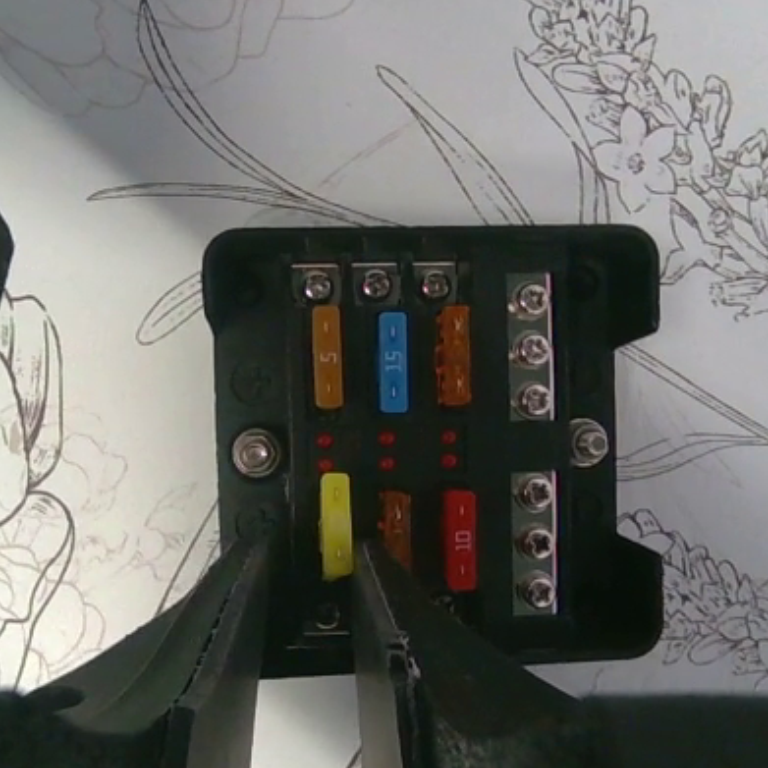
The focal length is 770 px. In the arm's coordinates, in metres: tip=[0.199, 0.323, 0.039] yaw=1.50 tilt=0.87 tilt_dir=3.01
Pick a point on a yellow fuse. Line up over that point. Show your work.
Yellow fuse: pixel (334, 484)
Where the gripper would land: (290, 557)
Offset right in the picture ≈ 0.009 m
Offset up in the picture ≈ 0.015 m
Picture right, in the arm's axes = (cos(yaw), sin(yaw)) = (cos(1.50), sin(1.50)) = (0.071, 0.997)
Picture up, in the arm's axes = (-sin(yaw), cos(yaw)) = (-0.997, 0.071)
Move = offset right · picture right + offset up · picture up = 0.009 · (0.071, 0.997) + 0.015 · (-0.997, 0.071) = (-0.014, 0.010) m
Target = tip + move = (0.199, 0.323) + (-0.014, 0.010) = (0.185, 0.333) m
Distance to move = √((-0.014)² + 0.010²) = 0.017 m
Lined up already (within 0.02 m)? 0.017 < 0.02, so yes
